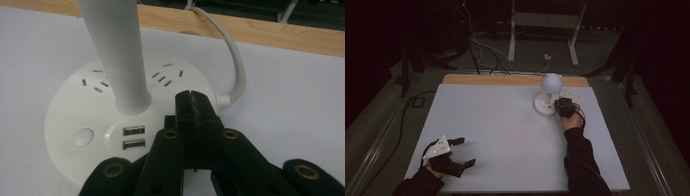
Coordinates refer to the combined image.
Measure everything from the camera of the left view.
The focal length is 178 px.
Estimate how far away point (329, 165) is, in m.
0.13
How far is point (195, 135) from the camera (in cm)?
7.6
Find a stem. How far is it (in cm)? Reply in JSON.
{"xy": [117, 52], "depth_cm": 7.9}
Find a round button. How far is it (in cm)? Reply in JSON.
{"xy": [82, 136], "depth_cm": 10.7}
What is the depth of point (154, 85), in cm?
13.1
